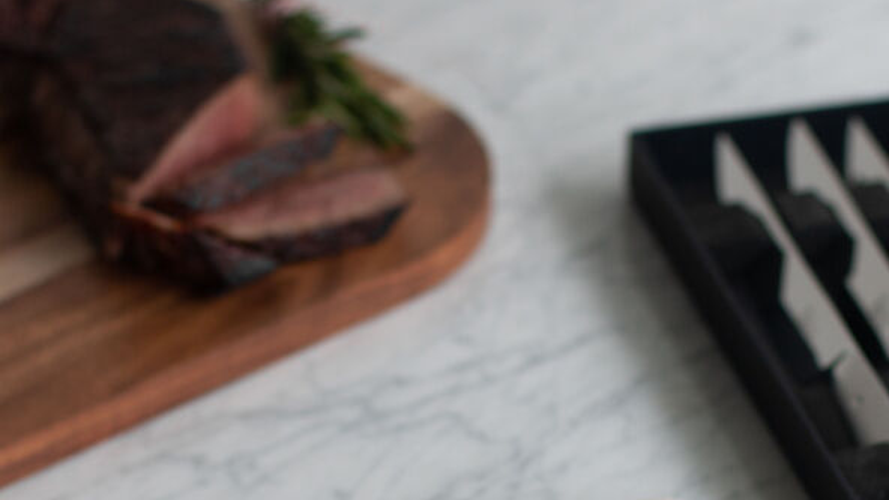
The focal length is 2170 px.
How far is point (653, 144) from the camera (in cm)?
74.0
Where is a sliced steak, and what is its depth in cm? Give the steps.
Position in the image: (260, 227)
Edges: (110, 257), (404, 197)
Size in pixels = sqrt((404 - 110)^2 + (257 - 197)^2) = 300 px
Actual size ≈ 9.6 cm
Distance = focal length * actual size / size in pixels = 2170 * 9.6 / 300 = 69.4 cm
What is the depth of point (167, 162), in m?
0.71
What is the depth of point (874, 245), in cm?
67.9
